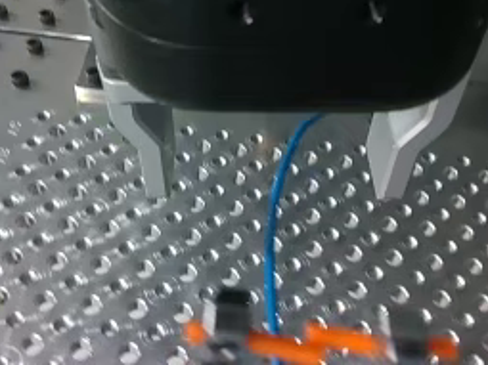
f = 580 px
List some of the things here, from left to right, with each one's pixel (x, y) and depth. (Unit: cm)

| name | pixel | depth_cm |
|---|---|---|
| black screw | [20, 79] | 33.5 |
| black screw | [92, 73] | 34.2 |

